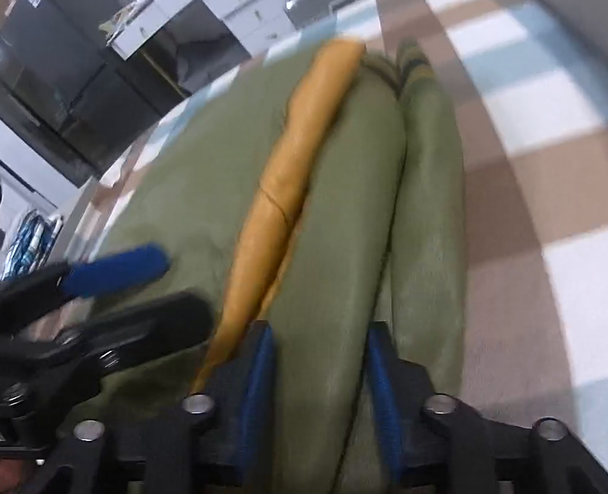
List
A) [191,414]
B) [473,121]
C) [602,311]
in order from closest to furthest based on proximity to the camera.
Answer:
[191,414]
[602,311]
[473,121]

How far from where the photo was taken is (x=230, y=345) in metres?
0.139

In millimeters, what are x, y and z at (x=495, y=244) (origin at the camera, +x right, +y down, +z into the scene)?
(89, 0, 157)

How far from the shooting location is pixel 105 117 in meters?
1.985

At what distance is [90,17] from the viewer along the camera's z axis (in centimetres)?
156.5

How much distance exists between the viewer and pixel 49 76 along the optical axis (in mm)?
1695

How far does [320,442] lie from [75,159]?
2.908 m

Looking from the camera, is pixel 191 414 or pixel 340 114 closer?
pixel 191 414

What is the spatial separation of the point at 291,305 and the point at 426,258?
2.10 inches

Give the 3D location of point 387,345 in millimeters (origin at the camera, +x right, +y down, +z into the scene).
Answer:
(25, 30, 107)

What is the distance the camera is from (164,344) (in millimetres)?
112

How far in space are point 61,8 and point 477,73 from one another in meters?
2.207

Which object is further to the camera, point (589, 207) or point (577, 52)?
point (577, 52)

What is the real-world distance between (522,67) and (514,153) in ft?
0.285

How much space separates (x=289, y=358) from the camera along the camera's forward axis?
0.124m

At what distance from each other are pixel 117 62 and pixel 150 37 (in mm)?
289

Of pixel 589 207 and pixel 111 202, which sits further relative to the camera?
pixel 111 202

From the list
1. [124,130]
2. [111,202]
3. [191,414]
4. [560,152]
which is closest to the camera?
[191,414]

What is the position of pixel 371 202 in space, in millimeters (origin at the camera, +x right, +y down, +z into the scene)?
(26, -17, 142)

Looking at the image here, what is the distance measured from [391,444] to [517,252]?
11.5 centimetres

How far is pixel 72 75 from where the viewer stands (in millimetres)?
1708

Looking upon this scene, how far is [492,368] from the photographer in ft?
0.423

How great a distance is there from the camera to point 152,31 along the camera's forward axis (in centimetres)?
155.6
